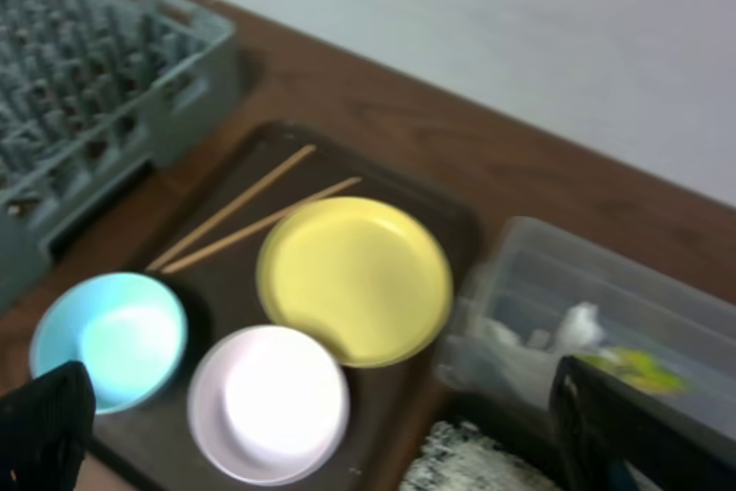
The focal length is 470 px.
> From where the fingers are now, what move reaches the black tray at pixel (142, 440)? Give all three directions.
Left by 142 mm, down by 246 mm, forward by 204 mm
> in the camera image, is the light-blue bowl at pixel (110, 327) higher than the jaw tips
Yes
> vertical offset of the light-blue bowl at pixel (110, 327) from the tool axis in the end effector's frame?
Down by 188 mm
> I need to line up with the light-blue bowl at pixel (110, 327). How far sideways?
Left by 189 mm
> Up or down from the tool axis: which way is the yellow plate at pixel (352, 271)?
Down
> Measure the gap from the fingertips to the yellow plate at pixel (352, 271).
390 mm
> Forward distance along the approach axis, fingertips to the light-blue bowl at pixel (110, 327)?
281 mm
